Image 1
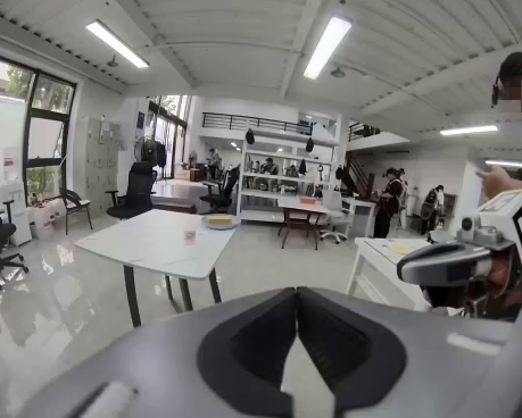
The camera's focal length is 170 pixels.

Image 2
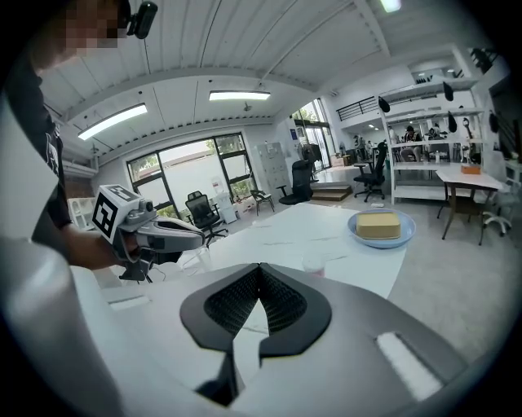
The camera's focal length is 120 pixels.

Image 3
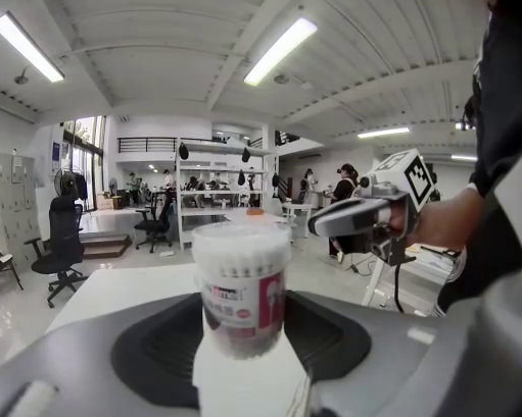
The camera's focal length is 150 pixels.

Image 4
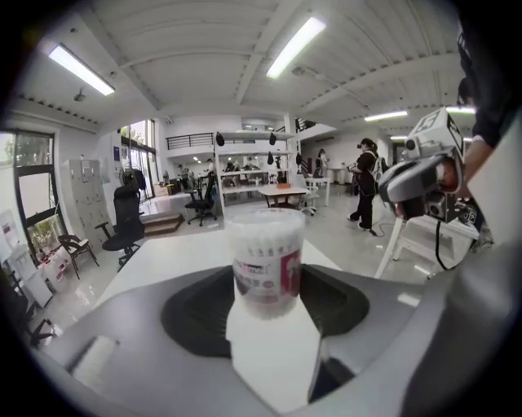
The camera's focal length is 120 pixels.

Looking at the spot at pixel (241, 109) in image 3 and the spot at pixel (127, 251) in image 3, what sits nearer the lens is the spot at pixel (127, 251) in image 3.
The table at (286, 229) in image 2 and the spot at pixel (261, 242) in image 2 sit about 0.14 m from each other.
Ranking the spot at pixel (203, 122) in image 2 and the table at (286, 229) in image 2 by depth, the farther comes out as the spot at pixel (203, 122) in image 2.
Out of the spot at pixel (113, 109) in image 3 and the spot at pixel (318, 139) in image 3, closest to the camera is the spot at pixel (113, 109) in image 3.
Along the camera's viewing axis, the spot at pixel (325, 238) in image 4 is 1.74 m out.
